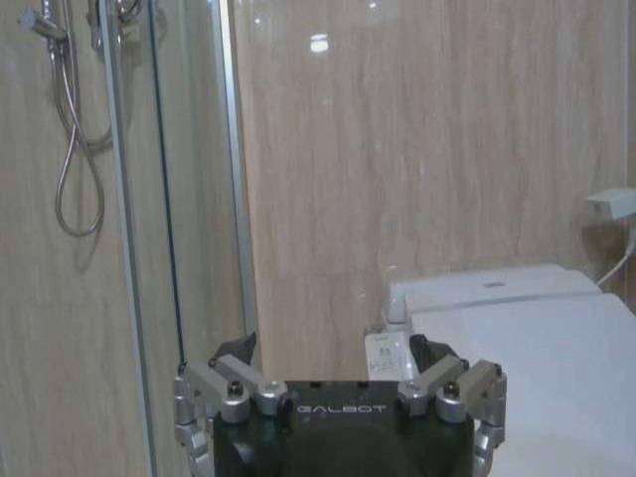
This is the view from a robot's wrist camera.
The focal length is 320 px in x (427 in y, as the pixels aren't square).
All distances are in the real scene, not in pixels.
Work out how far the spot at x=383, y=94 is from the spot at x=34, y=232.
1.102 m
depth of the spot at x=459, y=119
0.889 m
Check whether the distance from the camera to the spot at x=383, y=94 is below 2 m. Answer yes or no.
yes
